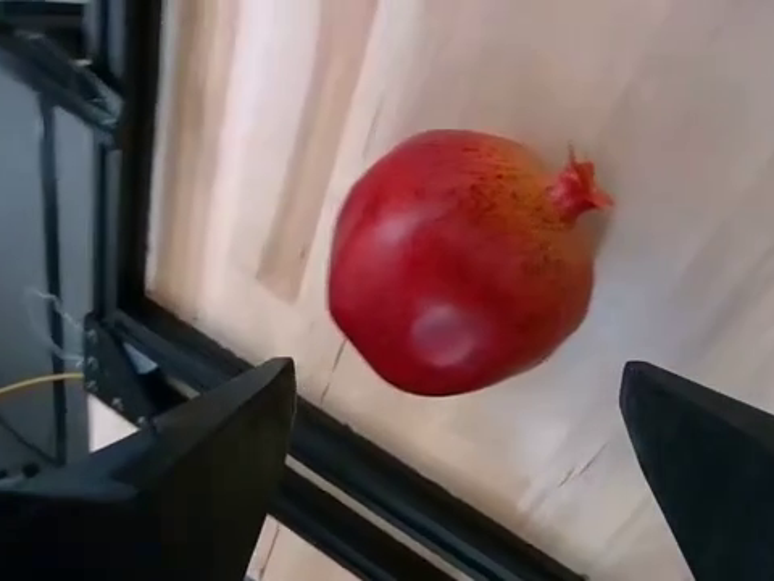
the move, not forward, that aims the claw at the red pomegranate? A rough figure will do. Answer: Right: 0 centimetres / up: 3 centimetres.
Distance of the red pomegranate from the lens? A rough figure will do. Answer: 13 centimetres.
